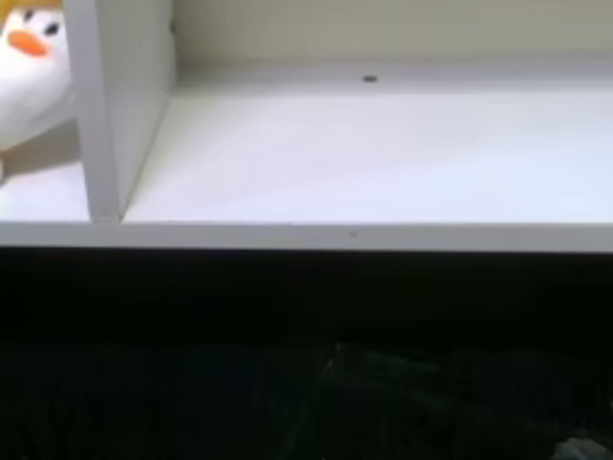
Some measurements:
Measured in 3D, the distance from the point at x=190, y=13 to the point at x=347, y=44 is 3.6 inches.
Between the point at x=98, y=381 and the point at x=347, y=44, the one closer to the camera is the point at x=98, y=381.
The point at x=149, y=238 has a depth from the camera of 12.4 inches.
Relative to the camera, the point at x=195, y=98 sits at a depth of 16.6 inches.
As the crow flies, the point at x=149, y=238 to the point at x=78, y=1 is 3.8 inches.
